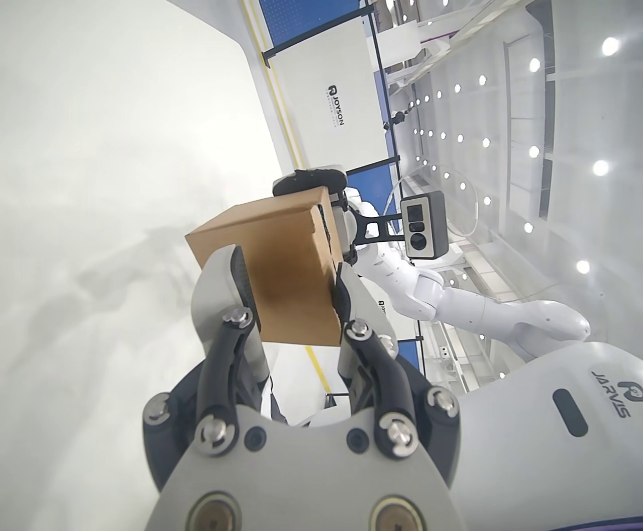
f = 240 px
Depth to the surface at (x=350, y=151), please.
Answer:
2672 millimetres
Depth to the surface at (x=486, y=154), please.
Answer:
4798 millimetres
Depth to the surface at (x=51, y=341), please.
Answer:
151 millimetres
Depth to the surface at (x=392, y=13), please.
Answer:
3841 millimetres
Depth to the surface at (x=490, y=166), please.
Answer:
4787 millimetres
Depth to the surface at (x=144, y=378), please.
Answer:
213 millimetres
